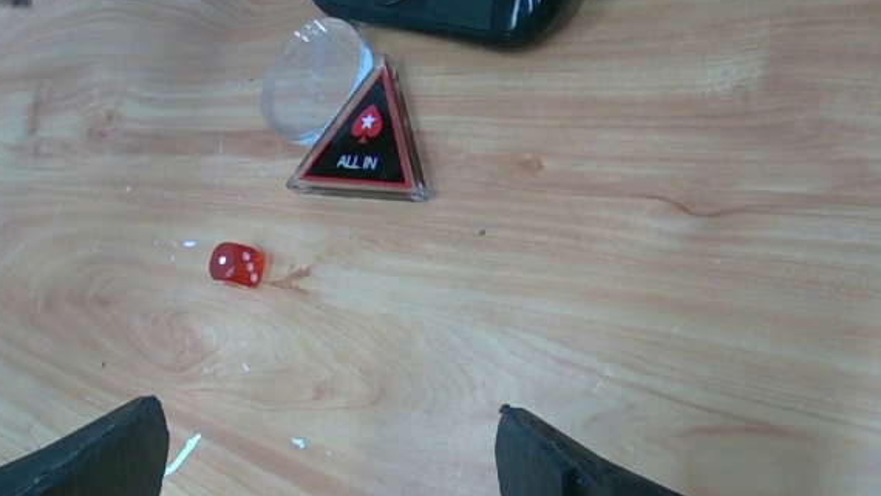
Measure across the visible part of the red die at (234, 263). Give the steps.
Real size: about 2.4 cm
Opposite edges: (210, 258), (263, 269)
Size in the image = sqrt((263 - 210)^2 + (269 - 258)^2) = 54 px
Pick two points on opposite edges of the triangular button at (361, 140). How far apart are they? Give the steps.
Real size: about 5.1 cm
Opposite edges: (358, 195), (365, 79)
Size in the image = sqrt((365 - 358)^2 + (195 - 79)^2) = 116 px
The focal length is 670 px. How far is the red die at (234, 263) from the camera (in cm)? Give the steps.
Depth = focal length * real size / size in the image = 670 * 2.4 / 54 = 29.8 cm
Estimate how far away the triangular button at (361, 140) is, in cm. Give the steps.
Depth = focal length * real size / size in the image = 670 * 5.1 / 116 = 29.5 cm
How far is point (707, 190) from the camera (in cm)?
20.4
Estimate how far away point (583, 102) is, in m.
0.23
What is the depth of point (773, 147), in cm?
19.5
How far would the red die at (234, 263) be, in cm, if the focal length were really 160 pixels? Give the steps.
Depth = focal length * real size / size in the image = 160 * 2.4 / 54 = 7.1 cm
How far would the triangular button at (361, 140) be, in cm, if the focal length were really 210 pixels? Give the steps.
Depth = focal length * real size / size in the image = 210 * 5.1 / 116 = 9.2 cm
